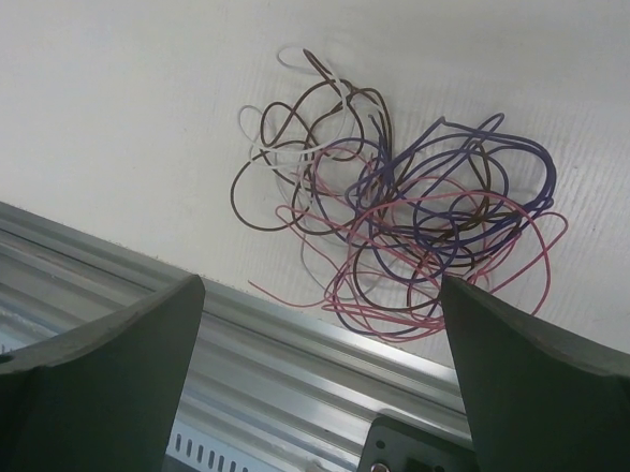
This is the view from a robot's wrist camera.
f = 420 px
Of the spot at x=4, y=102 and the spot at x=383, y=107, which is a longer way from the camera? Answer: the spot at x=4, y=102
From the camera, how far is the spot at x=258, y=3? Answer: 27.2 centimeters
How far into the scene is the spot at x=163, y=61, counting from the camera? Answer: 30.3 centimeters
I'd like the distance from the camera to the spot at x=232, y=239. Answer: 30.6 centimeters
